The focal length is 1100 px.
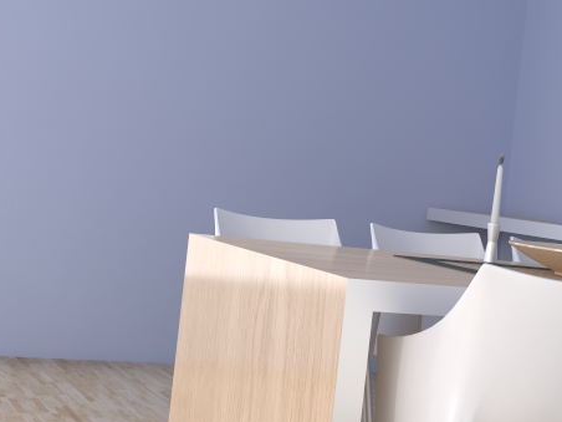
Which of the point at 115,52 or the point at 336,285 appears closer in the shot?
the point at 336,285

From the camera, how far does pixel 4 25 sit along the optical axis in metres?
4.67

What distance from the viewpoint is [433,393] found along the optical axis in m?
2.32

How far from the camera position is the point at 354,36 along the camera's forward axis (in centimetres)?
537

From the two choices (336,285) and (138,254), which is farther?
(138,254)

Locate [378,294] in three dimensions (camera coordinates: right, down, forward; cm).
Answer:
(21, 18, 240)

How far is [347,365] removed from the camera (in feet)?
7.82

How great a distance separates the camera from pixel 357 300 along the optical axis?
7.81 feet

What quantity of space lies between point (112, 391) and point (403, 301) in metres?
2.19

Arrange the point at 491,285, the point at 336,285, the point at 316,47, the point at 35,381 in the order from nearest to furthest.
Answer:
the point at 491,285, the point at 336,285, the point at 35,381, the point at 316,47

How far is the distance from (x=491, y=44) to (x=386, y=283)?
139 inches

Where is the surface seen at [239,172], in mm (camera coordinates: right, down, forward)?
(-196, -181, 5173)

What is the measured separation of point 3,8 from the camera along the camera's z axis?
4657 millimetres

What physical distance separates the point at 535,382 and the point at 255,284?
31.5 inches

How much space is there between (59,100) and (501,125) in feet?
7.62

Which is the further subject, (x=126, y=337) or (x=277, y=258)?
(x=126, y=337)

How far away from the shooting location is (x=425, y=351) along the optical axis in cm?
236

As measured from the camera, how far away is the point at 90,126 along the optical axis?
4.86 metres

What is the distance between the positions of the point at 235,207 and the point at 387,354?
8.95 feet

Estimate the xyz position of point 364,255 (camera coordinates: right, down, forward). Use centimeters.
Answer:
(24, 13, 317)

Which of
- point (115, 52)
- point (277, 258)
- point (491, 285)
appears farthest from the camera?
point (115, 52)

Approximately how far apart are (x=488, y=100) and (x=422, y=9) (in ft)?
1.95

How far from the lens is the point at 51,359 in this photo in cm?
485
